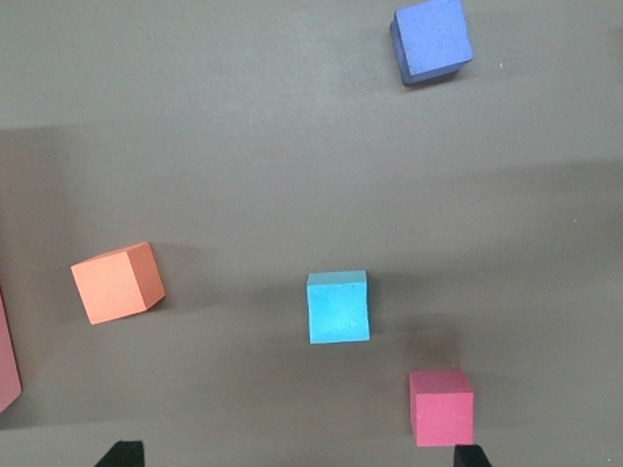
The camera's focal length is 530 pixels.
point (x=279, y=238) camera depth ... 56.5 cm
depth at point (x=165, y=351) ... 59.1 cm
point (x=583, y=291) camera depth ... 55.2 cm
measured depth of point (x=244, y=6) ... 53.5 cm
